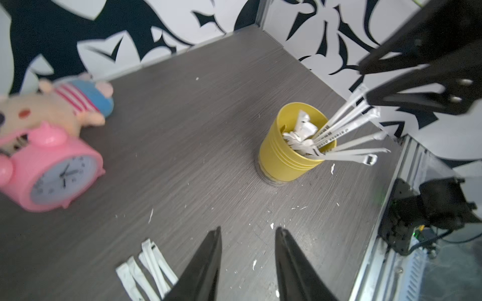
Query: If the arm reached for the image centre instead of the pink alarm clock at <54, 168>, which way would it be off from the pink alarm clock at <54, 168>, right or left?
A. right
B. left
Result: A.
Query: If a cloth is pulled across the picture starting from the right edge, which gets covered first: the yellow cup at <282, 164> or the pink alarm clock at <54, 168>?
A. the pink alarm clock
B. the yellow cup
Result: B.
